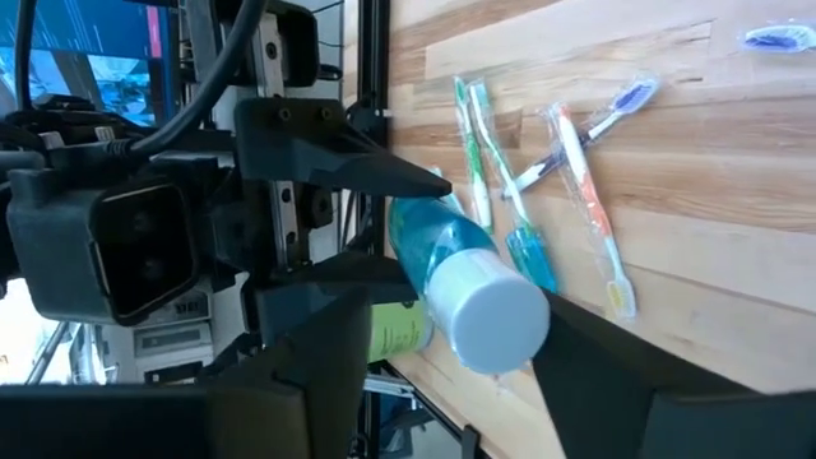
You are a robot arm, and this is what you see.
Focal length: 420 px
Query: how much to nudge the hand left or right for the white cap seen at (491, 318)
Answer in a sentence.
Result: Seen from the wrist camera, the white cap seen at (491, 318) is offset from the fingertips by 0.7 centimetres to the right.
